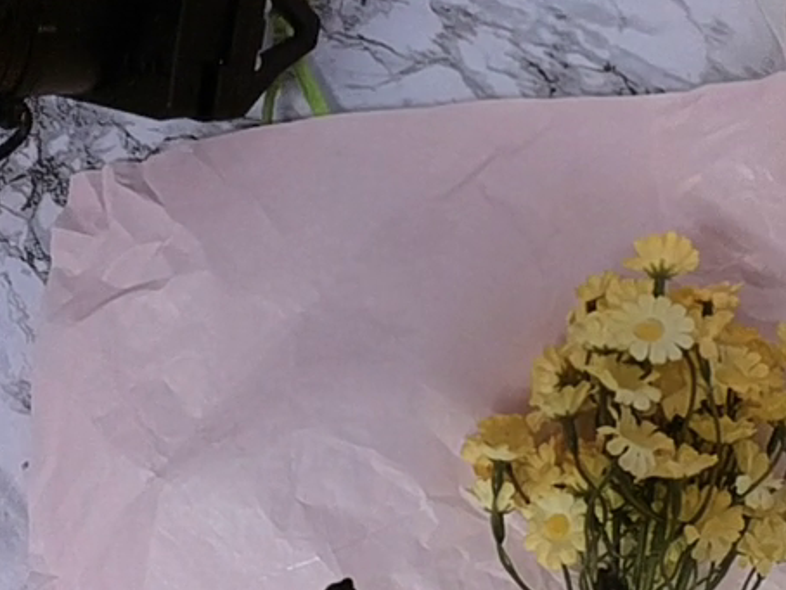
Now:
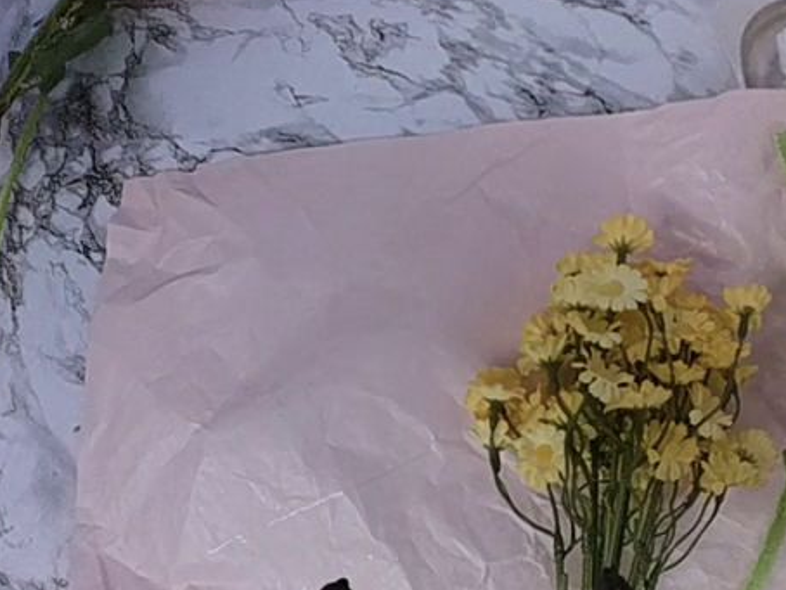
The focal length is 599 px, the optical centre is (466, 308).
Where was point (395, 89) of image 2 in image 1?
[378, 62]
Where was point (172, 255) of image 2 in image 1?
[119, 266]
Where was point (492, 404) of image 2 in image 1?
[496, 463]
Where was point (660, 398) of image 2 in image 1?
[703, 466]
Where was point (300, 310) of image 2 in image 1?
[264, 336]
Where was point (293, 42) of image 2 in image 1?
hidden
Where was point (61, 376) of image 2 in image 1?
[7, 404]
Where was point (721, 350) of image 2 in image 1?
[775, 401]
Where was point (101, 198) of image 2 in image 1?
[46, 196]
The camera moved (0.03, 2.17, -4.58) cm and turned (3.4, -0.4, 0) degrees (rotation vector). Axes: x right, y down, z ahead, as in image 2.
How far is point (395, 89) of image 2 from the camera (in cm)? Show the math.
Same point in image 1: (378, 62)
Lens distortion: too large to triangulate
Depth ~ 30.2 cm
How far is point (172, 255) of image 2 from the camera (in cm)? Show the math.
Same point in image 1: (119, 266)
Lens distortion: too large to triangulate
Depth ~ 27.1 cm
